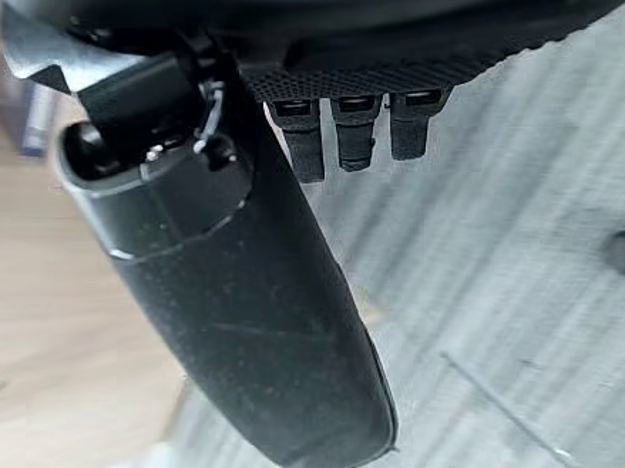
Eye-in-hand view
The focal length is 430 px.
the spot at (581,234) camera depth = 57.2 centimetres
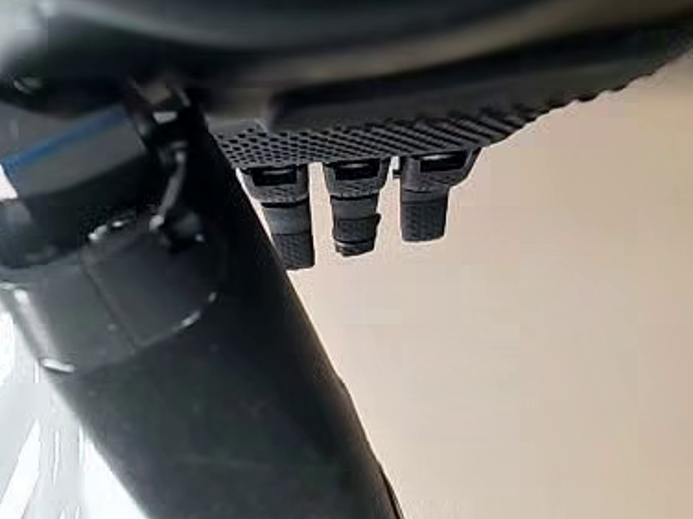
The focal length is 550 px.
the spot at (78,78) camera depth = 5.4 centimetres
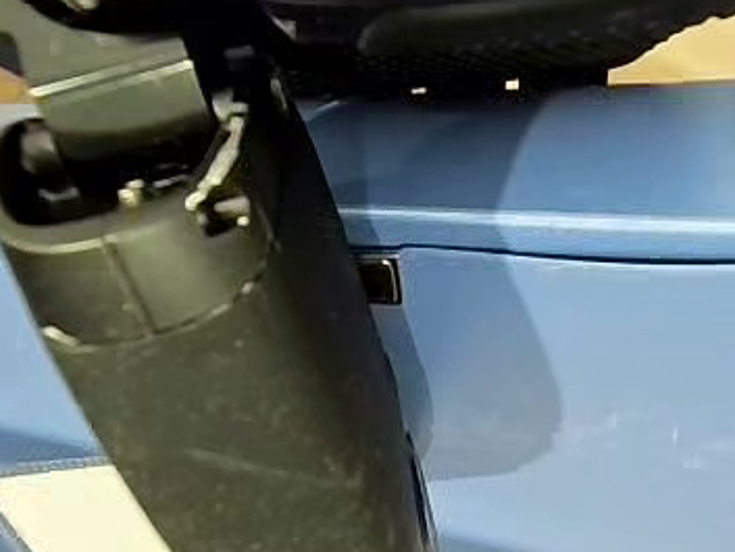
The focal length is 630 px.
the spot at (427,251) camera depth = 8.3 centimetres
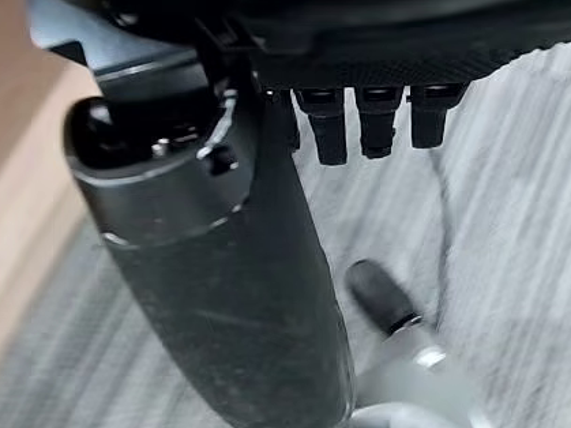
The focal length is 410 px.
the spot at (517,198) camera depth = 54.4 centimetres
